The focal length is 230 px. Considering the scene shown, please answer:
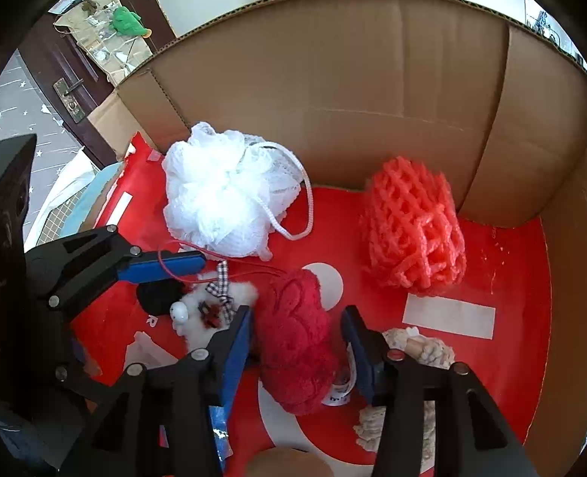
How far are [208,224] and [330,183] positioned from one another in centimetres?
9.2

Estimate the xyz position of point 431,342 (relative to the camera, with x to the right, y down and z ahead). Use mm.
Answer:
(69, 51, 91)

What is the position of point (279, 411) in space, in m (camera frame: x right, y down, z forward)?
(-0.008, 0.097, 0.104)

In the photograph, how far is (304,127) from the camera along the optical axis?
130 millimetres

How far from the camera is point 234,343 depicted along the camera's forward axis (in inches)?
3.34

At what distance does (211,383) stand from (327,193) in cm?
14.4

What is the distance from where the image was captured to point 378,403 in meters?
0.06

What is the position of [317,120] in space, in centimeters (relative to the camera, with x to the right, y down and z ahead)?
(1.4, -6.9, 12.2)

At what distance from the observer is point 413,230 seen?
0.275ft

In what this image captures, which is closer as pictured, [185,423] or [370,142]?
[185,423]

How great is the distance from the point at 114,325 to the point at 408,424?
22.7 cm

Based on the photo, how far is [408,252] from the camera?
0.282ft

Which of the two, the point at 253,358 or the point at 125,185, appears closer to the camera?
the point at 253,358

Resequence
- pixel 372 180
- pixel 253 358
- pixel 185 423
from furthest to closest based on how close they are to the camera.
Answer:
pixel 372 180 → pixel 253 358 → pixel 185 423

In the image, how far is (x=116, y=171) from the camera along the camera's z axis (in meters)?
0.17

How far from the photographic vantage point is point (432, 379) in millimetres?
61

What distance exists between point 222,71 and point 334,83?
67 mm

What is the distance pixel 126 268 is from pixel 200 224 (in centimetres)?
5.3

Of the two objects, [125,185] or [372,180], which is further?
[125,185]

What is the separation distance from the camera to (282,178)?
0.457 feet

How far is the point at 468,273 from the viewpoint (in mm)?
116

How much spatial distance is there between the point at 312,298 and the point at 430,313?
0.07 meters

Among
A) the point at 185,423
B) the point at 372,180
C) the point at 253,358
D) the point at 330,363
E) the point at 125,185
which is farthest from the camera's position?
the point at 125,185
